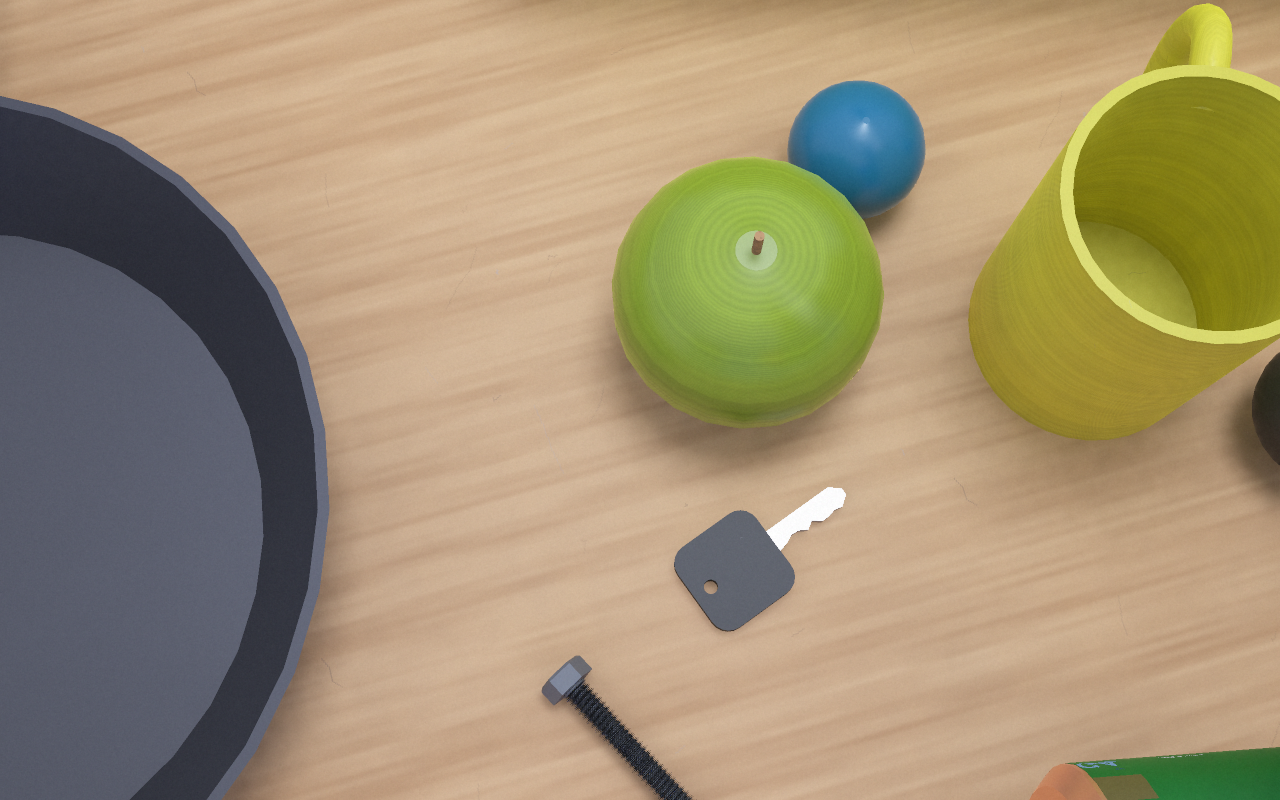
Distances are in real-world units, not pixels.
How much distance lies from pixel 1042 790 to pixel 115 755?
24.6cm

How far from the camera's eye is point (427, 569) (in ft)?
1.363

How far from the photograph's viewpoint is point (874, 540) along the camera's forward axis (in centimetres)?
41.8

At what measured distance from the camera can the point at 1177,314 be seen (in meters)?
0.430

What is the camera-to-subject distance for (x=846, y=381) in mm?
389

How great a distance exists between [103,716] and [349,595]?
73 millimetres

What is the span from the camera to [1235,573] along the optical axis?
16.36 inches

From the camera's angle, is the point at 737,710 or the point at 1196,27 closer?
the point at 1196,27

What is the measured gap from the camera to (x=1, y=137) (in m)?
0.410

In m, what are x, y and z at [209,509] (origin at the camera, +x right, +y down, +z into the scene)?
(-0.122, 0.031, 0.416)

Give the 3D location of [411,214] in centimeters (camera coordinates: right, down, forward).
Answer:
(-6.9, -5.6, 44.2)

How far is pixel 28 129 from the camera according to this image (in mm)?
406

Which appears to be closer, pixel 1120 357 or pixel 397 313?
pixel 1120 357

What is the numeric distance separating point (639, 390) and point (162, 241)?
0.142m

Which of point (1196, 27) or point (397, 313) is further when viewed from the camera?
point (397, 313)

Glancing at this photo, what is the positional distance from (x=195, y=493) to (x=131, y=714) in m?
0.063

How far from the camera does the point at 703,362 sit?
372mm

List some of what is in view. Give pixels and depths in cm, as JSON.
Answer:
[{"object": "key", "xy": [746, 561], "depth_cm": 41.3}, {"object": "mug", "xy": [1153, 236], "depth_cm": 43.1}]
